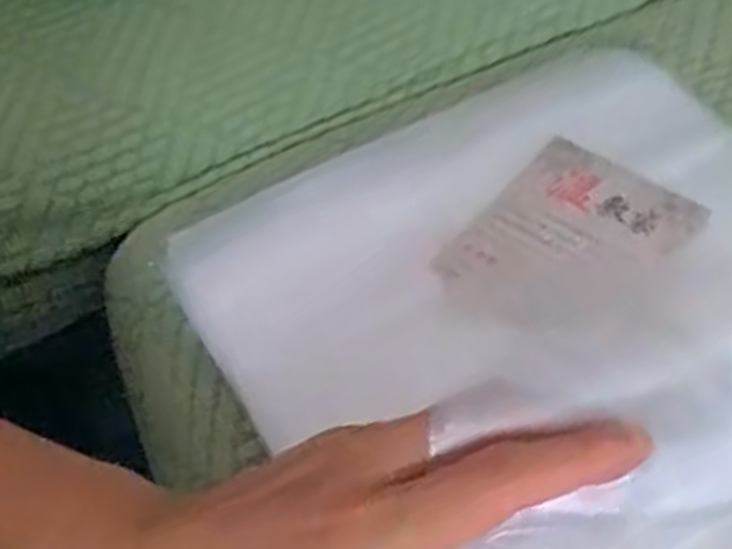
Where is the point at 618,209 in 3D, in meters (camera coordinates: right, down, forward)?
(0.110, -0.028, 0.418)

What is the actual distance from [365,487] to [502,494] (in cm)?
4.0

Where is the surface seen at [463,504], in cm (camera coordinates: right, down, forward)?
(2.8, 6.7, 27.7)

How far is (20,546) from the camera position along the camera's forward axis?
0.985 feet

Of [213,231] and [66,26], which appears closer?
[213,231]

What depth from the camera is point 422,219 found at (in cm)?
42.1

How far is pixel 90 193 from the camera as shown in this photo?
48.3 cm

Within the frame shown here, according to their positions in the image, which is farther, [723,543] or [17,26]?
[17,26]

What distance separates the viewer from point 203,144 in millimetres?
495

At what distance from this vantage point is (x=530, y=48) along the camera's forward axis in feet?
1.739

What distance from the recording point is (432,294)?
401mm

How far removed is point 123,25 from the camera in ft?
1.635

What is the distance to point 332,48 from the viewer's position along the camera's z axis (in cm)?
51.1

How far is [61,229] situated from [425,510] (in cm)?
28.2

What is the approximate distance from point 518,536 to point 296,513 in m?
0.077

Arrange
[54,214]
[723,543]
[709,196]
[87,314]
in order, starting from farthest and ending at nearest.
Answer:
[87,314] > [54,214] > [709,196] > [723,543]

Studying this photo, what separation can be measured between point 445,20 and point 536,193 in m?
0.149

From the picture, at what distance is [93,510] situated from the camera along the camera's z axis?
0.315 m

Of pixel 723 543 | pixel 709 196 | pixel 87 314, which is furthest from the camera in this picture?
pixel 87 314

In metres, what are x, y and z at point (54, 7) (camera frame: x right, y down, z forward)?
(-0.170, -0.146, 0.514)

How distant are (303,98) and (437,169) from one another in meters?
0.101

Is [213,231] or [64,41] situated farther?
[64,41]

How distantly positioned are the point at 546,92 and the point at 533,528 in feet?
0.787
